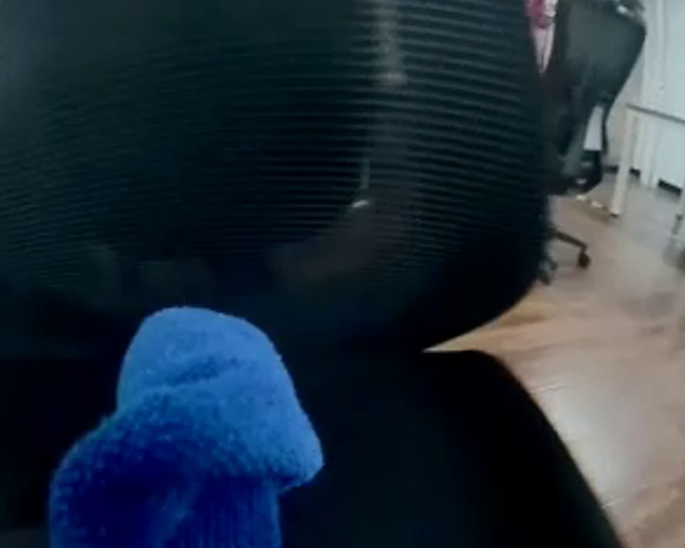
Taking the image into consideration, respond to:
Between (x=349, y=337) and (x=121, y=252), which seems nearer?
(x=121, y=252)

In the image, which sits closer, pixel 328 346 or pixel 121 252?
pixel 121 252

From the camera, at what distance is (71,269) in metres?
0.151

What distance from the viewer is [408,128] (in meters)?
0.147

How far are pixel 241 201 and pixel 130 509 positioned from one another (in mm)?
129

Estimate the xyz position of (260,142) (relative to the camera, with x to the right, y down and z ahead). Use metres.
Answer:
(-0.030, -0.053, 0.139)

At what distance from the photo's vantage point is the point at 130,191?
0.446 feet

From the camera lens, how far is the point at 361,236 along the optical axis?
175mm

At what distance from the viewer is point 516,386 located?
0.671ft

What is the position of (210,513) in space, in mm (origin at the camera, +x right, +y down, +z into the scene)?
(-21, 45, 55)

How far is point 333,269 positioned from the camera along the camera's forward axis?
0.185 meters

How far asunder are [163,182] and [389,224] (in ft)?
0.335

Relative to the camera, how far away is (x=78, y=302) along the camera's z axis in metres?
0.166

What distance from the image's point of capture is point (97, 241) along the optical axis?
14.5cm

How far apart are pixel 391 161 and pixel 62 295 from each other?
185 millimetres

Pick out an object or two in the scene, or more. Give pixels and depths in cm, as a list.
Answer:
- blue cloth (189,490): 5.4 cm

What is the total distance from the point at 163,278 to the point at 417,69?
14.7cm
